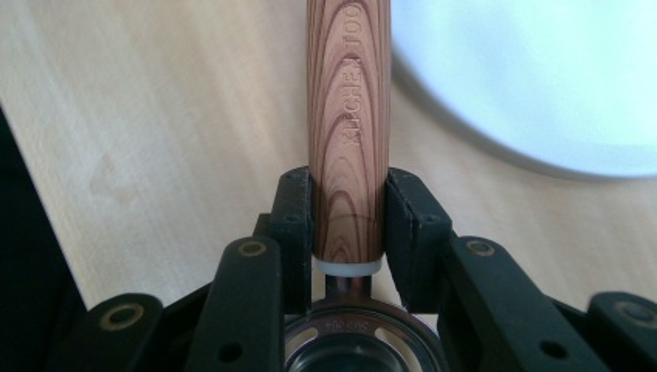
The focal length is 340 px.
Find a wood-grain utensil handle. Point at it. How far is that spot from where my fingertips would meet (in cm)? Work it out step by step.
Where the fingertips would meet: at (354, 205), depth: about 11.2 cm
Wood-grain utensil handle: at (346, 117), depth: about 8.8 cm
Ahead = object depth - fingertip depth = 8.8 - 11.2 = -2.4 cm
Right of the fingertips: about -0.4 cm
Down from the fingertips: about -2.5 cm
Straight-line distance = sqrt(ahead^2 + right^2 + down^2) = sqrt((-2.4)^2 + (-0.4)^2 + (-2.5)^2) = 3.5 cm
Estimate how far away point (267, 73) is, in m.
0.132
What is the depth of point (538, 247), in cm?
13.1
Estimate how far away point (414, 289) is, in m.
0.078
